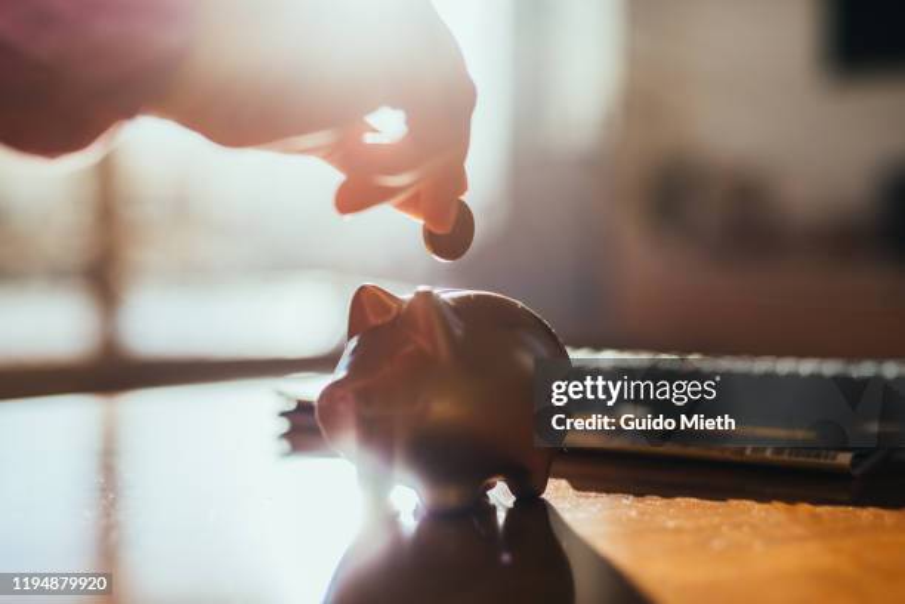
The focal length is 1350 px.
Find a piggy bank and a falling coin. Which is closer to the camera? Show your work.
Piggy bank: at (438, 394), depth ≈ 47.4 cm
Falling coin: at (453, 237), depth ≈ 54.1 cm
Compare the depths: 47.4 < 54.1
Answer: piggy bank
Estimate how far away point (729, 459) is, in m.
0.564
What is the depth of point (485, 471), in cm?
48.8
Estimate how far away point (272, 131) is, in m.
0.490
